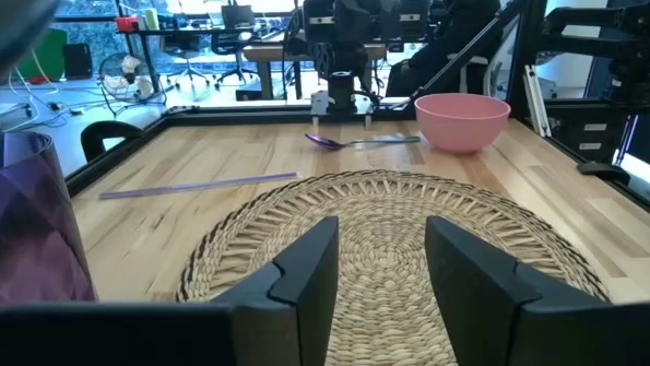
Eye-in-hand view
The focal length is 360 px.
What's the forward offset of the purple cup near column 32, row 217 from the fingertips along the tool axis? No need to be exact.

Around 94 millimeters

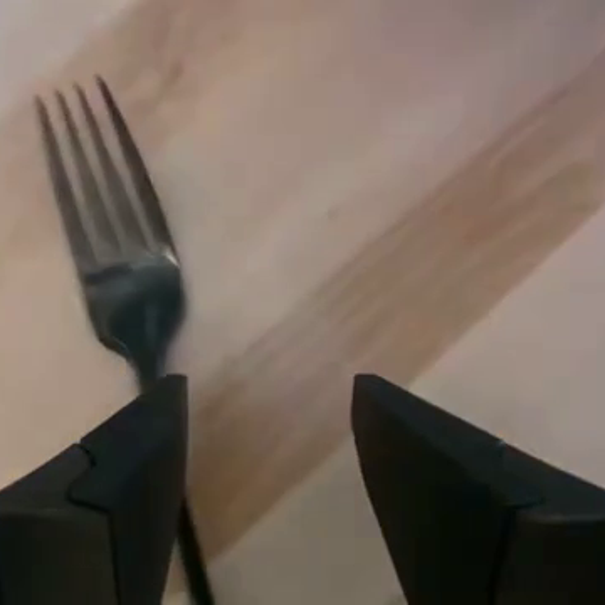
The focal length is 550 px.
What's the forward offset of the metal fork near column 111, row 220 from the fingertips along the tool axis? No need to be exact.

Around 49 millimeters

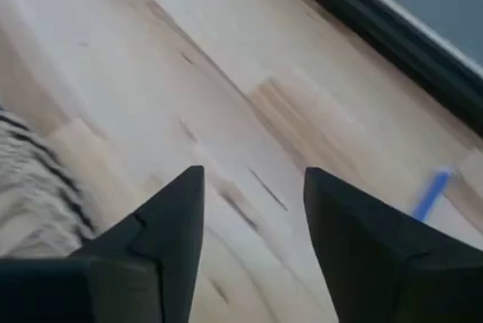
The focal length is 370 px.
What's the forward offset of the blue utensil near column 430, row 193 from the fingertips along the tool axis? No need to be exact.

Around 84 millimeters

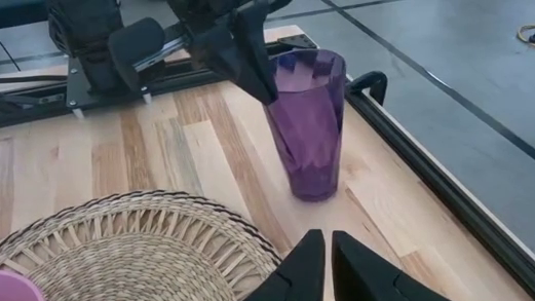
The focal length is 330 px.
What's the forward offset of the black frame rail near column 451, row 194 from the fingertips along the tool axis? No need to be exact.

Around 273 millimeters

